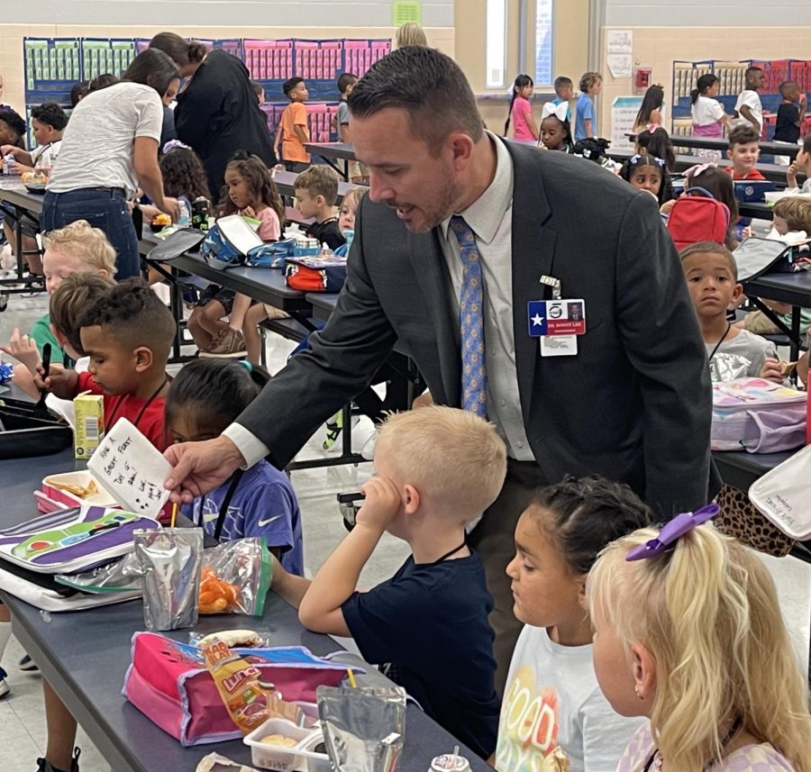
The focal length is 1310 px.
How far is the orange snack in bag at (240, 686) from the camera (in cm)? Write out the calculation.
Endpoints: (216, 637), (258, 727)
Physical size: about 13.0 cm
Size in pixels = sqrt((258 - 216)^2 + (727 - 637)^2) = 99 px
Depth = focal length * physical size / size in pixels = 1310 * 13.0 / 99 = 172.0 cm
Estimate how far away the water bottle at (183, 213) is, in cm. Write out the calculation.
Endpoints: (184, 200), (184, 227)
Physical size: about 14.6 cm
Size in pixels = 227 - 200 = 27 px
Depth = focal length * physical size / size in pixels = 1310 * 14.6 / 27 = 708.4 cm
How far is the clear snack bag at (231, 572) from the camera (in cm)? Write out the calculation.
Endpoints: (249, 537), (249, 616)
Physical size: about 12.6 cm
Size in pixels = 616 - 537 = 79 px
Depth = focal length * physical size / size in pixels = 1310 * 12.6 / 79 = 208.9 cm
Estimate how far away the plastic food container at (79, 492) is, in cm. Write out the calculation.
Endpoints: (41, 482), (118, 505)
Physical size: about 16.0 cm
Size in pixels = sqrt((118 - 41)^2 + (505 - 482)^2) = 80 px
Depth = focal length * physical size / size in pixels = 1310 * 16.0 / 80 = 262.0 cm
